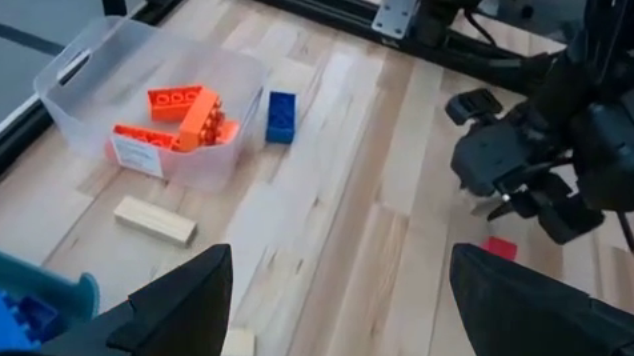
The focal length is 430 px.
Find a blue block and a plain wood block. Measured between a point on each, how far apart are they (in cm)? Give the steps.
Blue block: pixel (284, 100), depth ≈ 52.6 cm
Plain wood block: pixel (139, 214), depth ≈ 41.3 cm
Difference in the image plane ≈ 18.9 cm
Depth difference = 52.6 - 41.3 = 11.3 cm
Straight-line distance = sqrt(difference in the image plane^2 + depth difference^2) = sqrt(18.9^2 + 11.3^2) = 22.0 cm
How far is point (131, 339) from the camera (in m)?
0.061
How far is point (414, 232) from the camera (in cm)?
47.3
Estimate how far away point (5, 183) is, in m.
0.423
